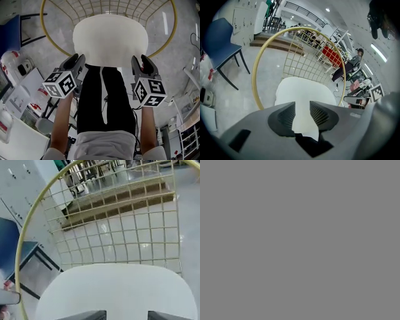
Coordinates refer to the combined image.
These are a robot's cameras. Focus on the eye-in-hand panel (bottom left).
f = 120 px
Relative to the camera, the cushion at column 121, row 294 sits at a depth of 23.4 cm.
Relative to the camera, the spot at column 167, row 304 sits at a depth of 16.5 cm.
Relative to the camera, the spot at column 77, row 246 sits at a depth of 143.7 cm.
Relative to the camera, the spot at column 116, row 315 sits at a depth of 20.1 cm.
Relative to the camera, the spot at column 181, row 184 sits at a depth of 169.5 cm.
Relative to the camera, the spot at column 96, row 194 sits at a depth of 224.1 cm.
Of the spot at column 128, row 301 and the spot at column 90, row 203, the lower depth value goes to the spot at column 128, row 301.
